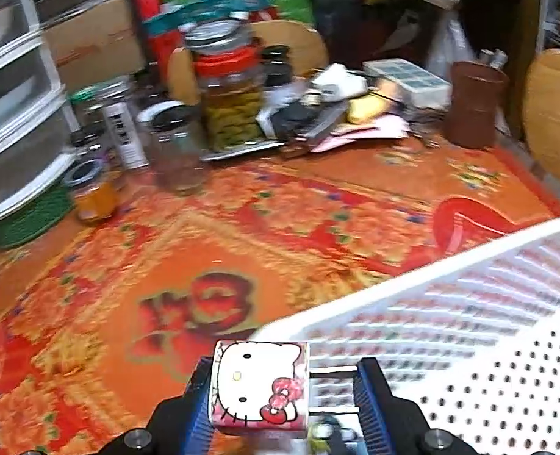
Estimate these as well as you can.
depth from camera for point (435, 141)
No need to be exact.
53 centimetres, roughly.
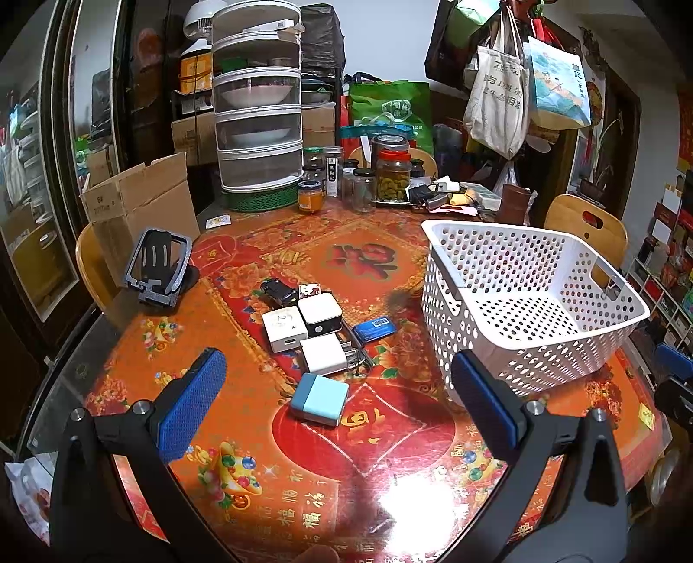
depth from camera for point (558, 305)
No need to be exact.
35 centimetres, roughly.
